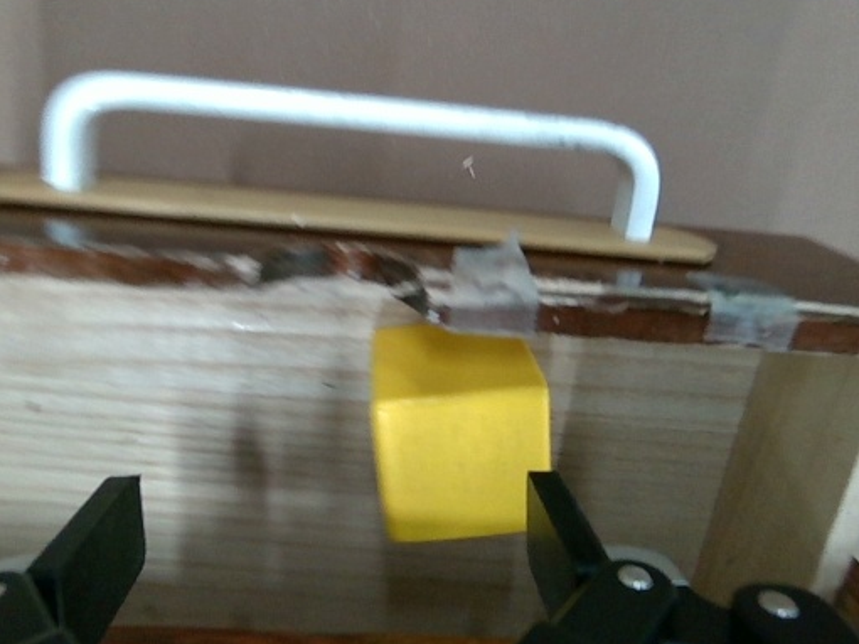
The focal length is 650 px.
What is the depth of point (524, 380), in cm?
16.5
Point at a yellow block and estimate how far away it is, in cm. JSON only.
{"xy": [458, 430], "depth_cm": 16.5}
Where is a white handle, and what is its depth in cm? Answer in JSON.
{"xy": [344, 118], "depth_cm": 16.8}
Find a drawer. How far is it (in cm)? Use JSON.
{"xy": [142, 398], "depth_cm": 22.6}
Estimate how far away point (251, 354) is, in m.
0.22
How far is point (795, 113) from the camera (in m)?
0.32
